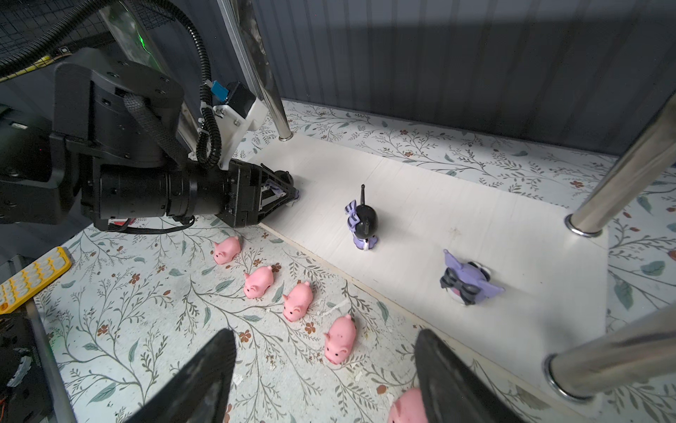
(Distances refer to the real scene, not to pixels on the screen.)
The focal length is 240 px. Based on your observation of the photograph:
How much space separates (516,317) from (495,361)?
45 millimetres

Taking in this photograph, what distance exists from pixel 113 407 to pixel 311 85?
74.9cm

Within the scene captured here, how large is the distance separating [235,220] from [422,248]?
0.215 meters

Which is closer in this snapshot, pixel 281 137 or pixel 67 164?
pixel 67 164

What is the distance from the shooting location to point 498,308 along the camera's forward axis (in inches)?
8.74

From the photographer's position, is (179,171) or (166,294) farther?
(166,294)

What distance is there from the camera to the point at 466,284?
20.5 cm

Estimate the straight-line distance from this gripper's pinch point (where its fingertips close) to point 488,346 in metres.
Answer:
0.191

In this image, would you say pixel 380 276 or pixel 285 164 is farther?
pixel 285 164

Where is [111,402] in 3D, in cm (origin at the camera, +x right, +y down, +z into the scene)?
(-26.4, 22.7, 29.2)

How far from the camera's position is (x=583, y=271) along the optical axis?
0.752 feet

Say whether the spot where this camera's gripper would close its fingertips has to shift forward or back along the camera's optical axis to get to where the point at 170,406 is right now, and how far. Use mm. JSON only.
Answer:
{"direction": "back", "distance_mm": 38}

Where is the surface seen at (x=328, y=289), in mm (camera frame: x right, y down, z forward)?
(4, 111, 335)

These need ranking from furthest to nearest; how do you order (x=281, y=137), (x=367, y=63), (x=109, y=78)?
(x=367, y=63) > (x=281, y=137) > (x=109, y=78)

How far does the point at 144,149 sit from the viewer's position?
0.187 m

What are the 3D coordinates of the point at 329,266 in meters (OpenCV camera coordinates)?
(0.005, 0.070, 0.294)

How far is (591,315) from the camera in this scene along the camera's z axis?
20.6cm

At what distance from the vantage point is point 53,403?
0.996 feet

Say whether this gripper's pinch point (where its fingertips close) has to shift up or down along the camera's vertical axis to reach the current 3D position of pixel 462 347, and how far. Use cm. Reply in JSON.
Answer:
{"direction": "down", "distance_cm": 6.9}

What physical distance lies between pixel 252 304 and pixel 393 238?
8.52 inches

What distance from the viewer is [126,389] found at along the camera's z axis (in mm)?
298

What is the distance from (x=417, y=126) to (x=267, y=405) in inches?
21.45

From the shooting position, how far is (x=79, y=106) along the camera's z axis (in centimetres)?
16.3

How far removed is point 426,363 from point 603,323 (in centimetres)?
23.3

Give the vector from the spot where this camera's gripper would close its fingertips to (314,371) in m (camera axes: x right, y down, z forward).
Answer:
(-0.011, 0.129, 0.181)

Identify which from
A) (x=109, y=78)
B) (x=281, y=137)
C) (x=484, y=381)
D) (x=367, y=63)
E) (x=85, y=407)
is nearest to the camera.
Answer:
(x=109, y=78)

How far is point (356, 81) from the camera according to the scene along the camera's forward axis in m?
0.621
